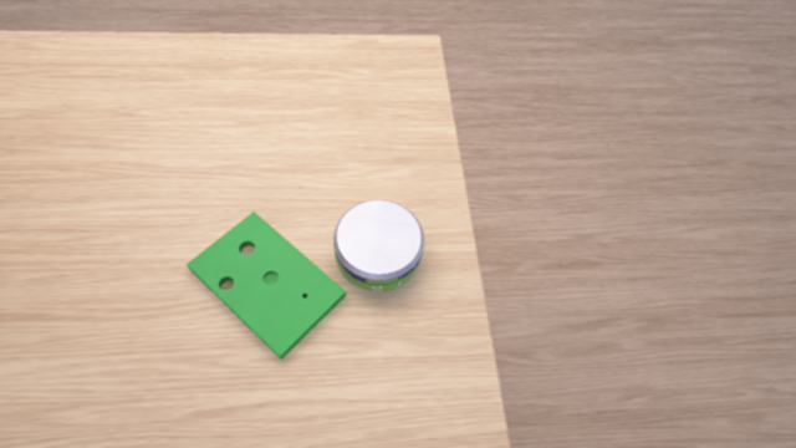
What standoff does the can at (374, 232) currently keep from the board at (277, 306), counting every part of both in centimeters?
Approx. 1.1 cm.

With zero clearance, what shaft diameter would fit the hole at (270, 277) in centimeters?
Approx. 1.4 cm.

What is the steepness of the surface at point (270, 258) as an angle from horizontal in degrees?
Approx. 0°.

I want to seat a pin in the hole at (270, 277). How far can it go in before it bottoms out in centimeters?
Approx. 0.5 cm.

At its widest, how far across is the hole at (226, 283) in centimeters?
Approx. 1.4 cm.

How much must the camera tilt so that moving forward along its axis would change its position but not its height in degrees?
Approx. 59°.

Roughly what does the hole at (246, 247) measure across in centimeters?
Approx. 1.5 cm.

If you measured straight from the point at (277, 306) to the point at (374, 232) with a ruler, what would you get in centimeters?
Approx. 11.0 cm.

